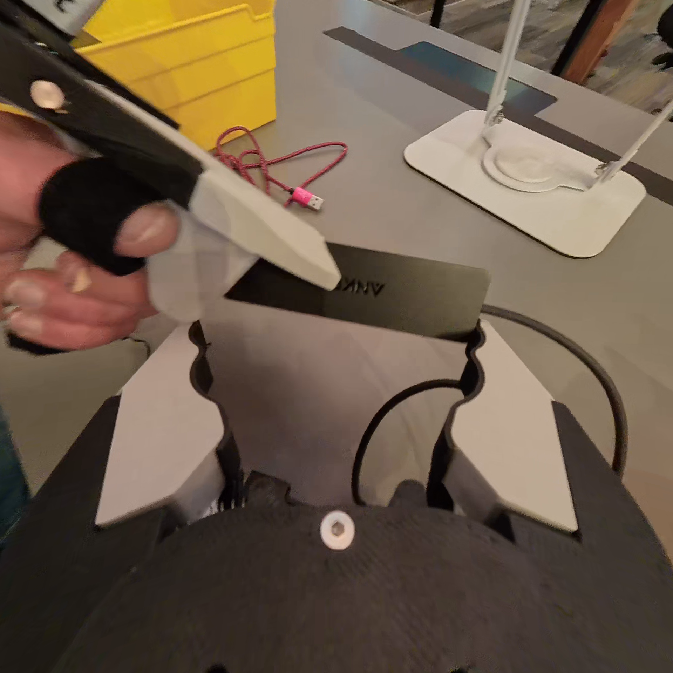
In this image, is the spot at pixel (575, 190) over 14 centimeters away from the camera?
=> yes
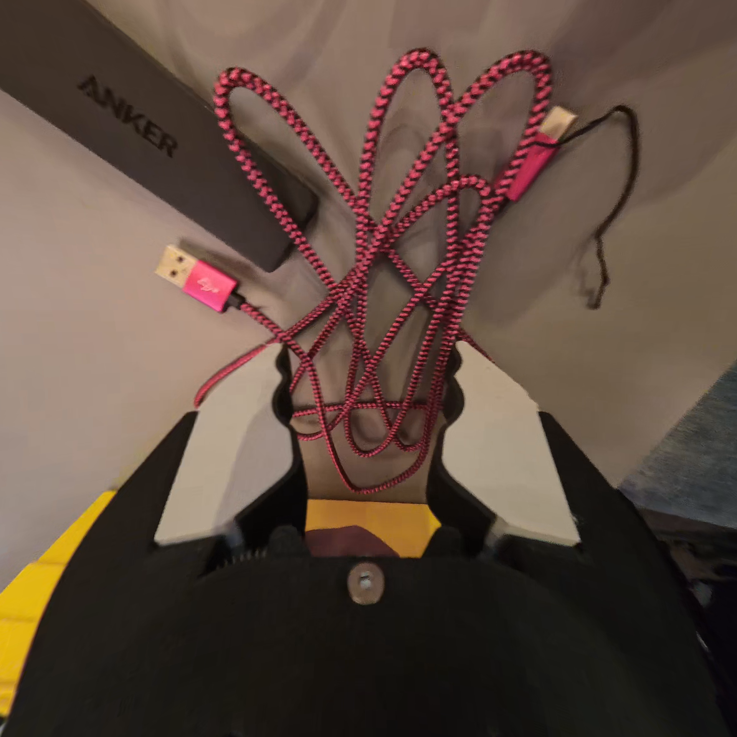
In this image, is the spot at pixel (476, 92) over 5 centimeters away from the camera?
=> yes
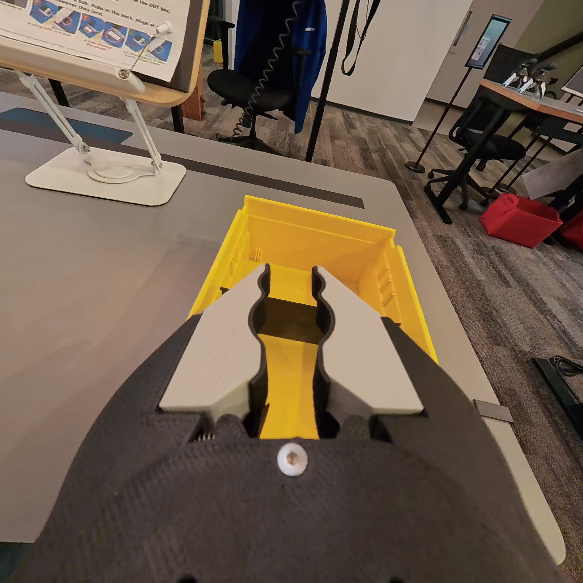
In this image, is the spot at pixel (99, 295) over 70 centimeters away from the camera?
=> no
